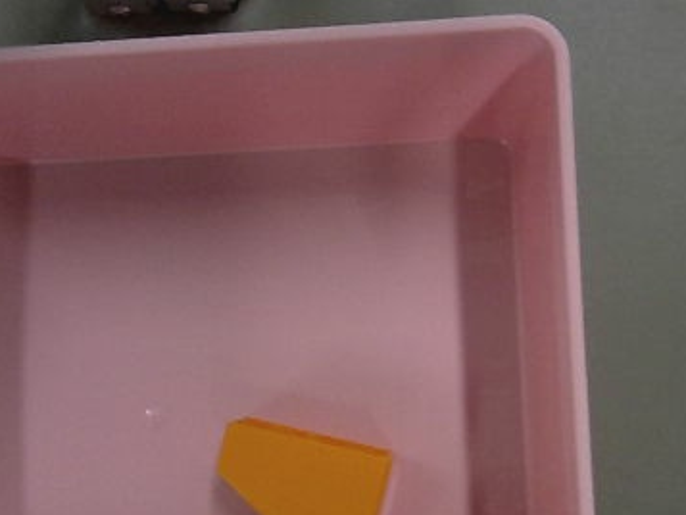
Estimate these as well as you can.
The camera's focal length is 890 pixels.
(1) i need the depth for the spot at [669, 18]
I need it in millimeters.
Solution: 368 millimeters
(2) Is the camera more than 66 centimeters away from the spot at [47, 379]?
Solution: nope
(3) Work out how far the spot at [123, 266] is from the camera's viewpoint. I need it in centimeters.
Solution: 38.1 centimeters
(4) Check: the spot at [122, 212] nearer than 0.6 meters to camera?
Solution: yep
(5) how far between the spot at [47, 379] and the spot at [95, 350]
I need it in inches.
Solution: 0.9 inches
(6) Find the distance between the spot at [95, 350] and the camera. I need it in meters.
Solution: 0.378 meters
